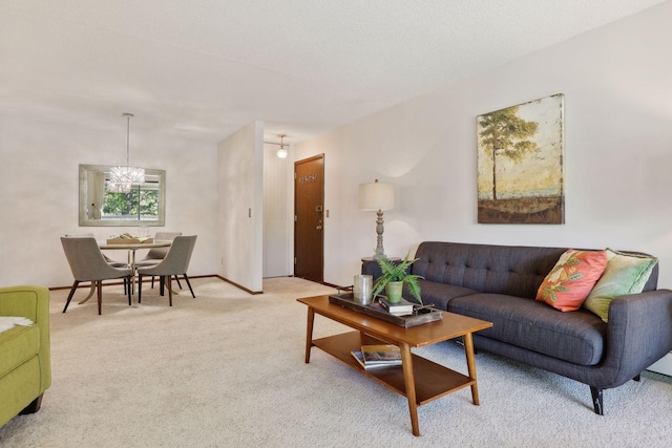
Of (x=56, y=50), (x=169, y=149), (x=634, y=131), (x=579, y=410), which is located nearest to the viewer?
(x=579, y=410)

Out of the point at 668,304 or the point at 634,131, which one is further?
the point at 634,131

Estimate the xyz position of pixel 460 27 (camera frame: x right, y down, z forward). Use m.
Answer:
(0.86, -1.36, 2.54)

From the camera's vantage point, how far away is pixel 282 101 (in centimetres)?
408

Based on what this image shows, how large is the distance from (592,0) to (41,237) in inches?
255

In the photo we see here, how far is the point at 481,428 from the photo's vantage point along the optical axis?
170 centimetres

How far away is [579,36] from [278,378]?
10.3 feet

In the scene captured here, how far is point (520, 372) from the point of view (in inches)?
91.7

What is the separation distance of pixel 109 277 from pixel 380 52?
11.4 ft

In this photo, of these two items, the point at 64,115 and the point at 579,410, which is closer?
the point at 579,410

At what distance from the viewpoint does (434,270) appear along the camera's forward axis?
3.33 metres

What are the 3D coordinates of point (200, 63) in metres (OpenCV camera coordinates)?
(-1.15, -1.36, 3.09)

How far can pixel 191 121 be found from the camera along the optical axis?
4855 millimetres

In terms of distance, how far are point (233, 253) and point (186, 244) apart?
4.46ft

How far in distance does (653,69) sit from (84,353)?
430 cm

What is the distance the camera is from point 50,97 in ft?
12.8

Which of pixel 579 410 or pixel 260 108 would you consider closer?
pixel 579 410

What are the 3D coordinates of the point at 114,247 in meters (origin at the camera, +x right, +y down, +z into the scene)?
(-2.41, 0.25, 3.99)

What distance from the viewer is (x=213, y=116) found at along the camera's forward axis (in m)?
4.66

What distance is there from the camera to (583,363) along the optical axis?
1.85 metres

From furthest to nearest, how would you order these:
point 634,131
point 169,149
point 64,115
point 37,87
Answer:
point 169,149 > point 64,115 > point 37,87 > point 634,131

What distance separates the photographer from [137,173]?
5035 millimetres

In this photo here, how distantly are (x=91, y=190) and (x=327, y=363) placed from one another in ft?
15.6
